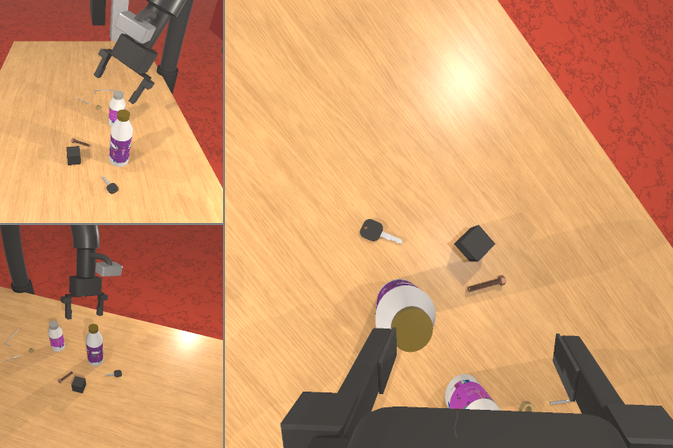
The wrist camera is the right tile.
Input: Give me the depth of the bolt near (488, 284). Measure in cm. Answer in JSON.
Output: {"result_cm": 37.5}
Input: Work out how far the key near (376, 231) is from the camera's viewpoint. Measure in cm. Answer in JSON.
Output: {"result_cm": 35.4}
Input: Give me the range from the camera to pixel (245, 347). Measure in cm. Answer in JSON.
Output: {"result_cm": 30.9}
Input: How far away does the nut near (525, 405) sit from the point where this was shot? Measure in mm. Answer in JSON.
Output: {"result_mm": 367}
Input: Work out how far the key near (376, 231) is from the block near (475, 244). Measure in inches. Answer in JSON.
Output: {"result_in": 5.0}
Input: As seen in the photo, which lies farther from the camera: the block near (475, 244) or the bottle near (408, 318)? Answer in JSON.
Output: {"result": "block"}
